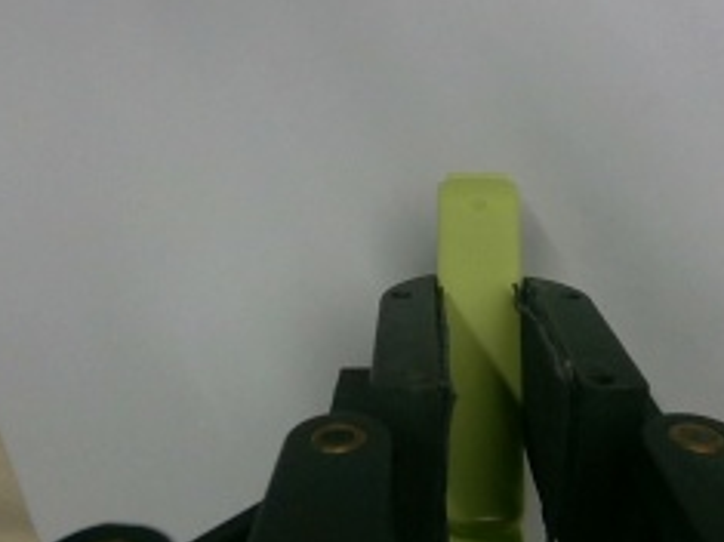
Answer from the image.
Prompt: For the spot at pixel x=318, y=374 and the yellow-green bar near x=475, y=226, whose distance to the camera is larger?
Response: The spot at pixel x=318, y=374 is further.

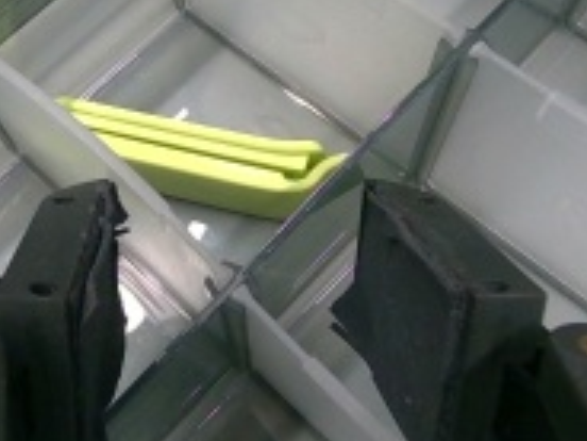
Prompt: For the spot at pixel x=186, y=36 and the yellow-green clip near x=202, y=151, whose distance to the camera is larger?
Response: The spot at pixel x=186, y=36 is further.

